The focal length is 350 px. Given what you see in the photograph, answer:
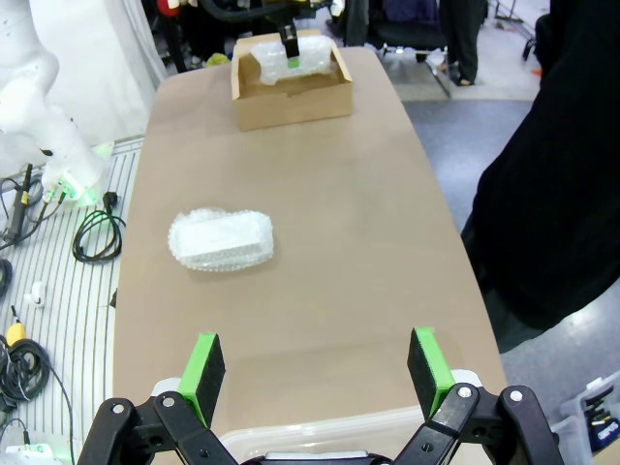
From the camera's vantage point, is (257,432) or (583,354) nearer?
(257,432)

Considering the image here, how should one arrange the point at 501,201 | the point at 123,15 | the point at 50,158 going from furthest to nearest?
the point at 123,15 → the point at 50,158 → the point at 501,201

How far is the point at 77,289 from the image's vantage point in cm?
70.2

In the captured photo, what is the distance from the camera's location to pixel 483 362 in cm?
45.6

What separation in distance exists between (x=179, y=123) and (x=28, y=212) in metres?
0.589

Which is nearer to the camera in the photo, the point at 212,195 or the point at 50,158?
the point at 212,195

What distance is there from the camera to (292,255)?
56.7 cm

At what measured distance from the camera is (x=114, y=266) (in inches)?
28.62

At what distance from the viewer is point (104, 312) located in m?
0.670

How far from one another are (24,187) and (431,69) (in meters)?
2.588

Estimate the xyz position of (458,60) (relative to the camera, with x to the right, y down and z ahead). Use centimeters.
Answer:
(105.8, -127.8, 214.1)

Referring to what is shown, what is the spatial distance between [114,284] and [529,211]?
84.6cm

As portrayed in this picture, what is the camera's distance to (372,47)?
7.851 ft

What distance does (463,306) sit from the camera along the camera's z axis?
1.654 feet

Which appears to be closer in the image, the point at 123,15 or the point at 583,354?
the point at 583,354

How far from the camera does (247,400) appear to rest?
17.86 inches

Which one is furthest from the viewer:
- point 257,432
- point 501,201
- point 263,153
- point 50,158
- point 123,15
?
point 123,15

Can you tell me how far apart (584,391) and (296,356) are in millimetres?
1365

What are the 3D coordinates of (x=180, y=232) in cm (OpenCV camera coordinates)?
(-19.2, -1.2, 50.0)

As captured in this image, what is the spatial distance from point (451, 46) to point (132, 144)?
7.187 ft

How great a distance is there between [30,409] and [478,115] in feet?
8.509

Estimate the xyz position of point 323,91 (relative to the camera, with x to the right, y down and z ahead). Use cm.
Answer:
(2.6, -29.7, 66.7)

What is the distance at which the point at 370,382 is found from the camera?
458mm
